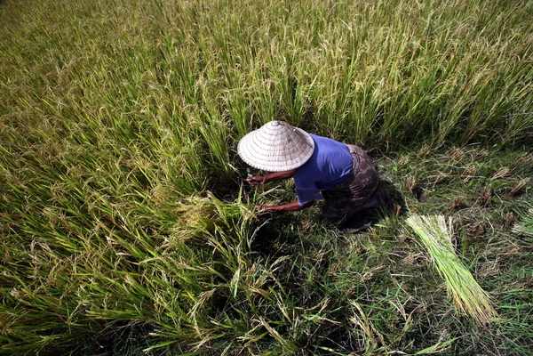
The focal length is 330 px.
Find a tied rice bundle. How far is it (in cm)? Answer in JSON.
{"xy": [452, 268], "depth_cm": 181.5}
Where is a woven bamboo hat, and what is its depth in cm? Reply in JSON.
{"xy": [276, 147], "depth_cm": 175.5}
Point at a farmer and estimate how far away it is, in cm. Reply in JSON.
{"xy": [313, 169], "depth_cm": 185.5}
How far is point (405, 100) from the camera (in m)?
2.362
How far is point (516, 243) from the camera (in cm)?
194.7
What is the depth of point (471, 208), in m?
2.149
